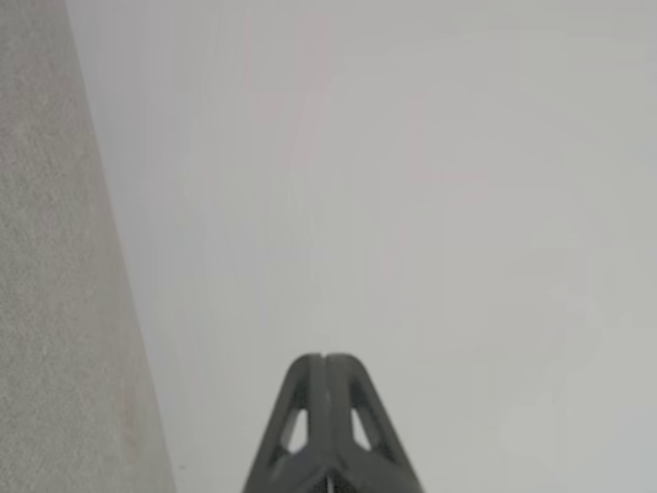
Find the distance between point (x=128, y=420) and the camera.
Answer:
Depth: 35.3 cm.
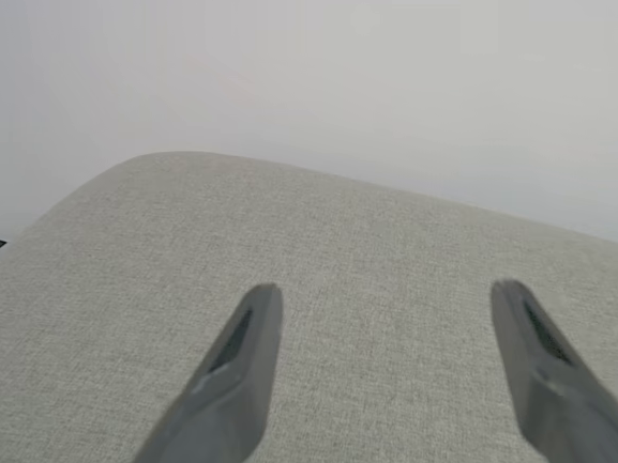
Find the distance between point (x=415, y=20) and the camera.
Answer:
Depth: 52.8 cm.
